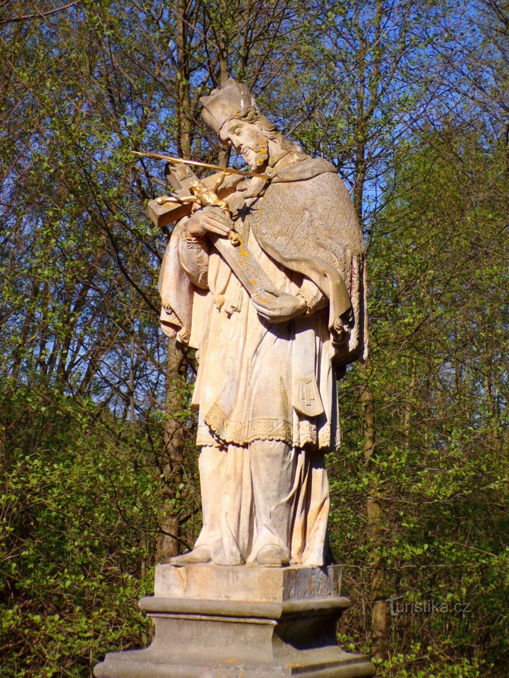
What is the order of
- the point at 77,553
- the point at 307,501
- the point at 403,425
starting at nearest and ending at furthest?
the point at 307,501 → the point at 77,553 → the point at 403,425

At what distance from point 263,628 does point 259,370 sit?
1517 mm

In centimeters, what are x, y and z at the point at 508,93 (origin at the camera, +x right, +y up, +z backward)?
(336, 324, -2273)

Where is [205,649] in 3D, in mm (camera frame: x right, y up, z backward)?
(-217, -1366, -7587)

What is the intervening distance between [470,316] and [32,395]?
5.68m

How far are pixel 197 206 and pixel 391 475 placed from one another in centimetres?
848

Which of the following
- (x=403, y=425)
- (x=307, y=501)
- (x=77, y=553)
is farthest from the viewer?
(x=403, y=425)

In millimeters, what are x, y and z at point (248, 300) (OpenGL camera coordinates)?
(-31, 200, -8812)

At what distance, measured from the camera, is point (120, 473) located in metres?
17.1

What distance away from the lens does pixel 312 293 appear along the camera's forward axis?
844cm

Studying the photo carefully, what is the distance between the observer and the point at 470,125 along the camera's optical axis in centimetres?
2243

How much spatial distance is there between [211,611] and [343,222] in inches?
90.8

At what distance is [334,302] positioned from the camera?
8.32 metres

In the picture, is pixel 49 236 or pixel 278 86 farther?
pixel 278 86

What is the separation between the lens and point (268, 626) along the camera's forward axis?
7.34 m

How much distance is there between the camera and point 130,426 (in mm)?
18767

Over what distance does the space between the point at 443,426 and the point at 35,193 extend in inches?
240

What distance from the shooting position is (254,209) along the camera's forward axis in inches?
359

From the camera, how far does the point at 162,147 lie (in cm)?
1751

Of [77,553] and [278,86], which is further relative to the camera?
[278,86]

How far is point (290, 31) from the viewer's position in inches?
772

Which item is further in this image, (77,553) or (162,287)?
(77,553)

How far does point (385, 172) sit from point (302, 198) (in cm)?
1100
